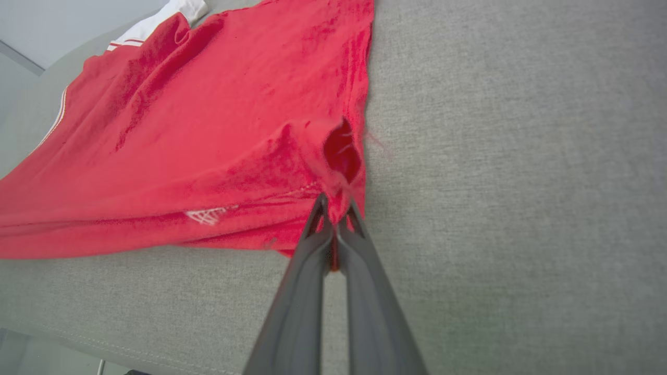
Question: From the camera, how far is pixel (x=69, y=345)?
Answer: ~19 centimetres.

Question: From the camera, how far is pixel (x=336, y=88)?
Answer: ~19 centimetres.

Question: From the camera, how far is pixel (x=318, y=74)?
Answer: ~20 centimetres.

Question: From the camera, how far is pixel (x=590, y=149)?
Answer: ~13 centimetres.

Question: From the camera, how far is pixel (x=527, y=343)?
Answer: ~12 centimetres.

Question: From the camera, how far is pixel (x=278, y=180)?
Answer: ~16 centimetres.

